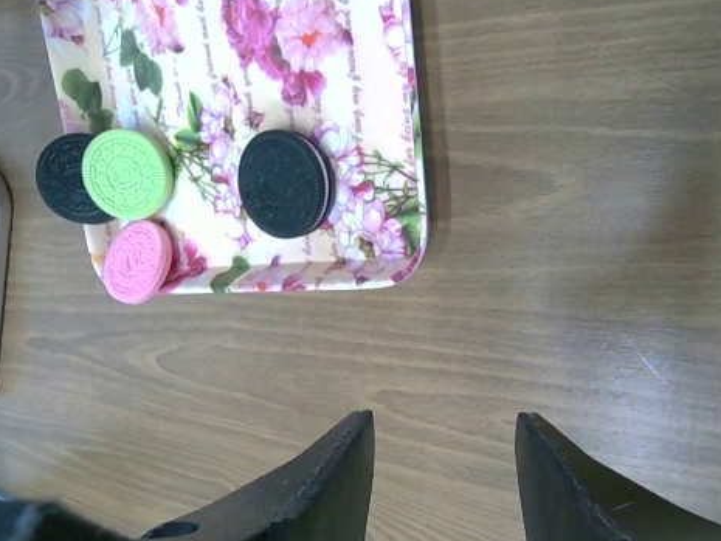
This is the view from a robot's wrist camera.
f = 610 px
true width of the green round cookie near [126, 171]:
5 cm
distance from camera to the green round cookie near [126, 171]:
30 cm
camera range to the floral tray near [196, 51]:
28 cm
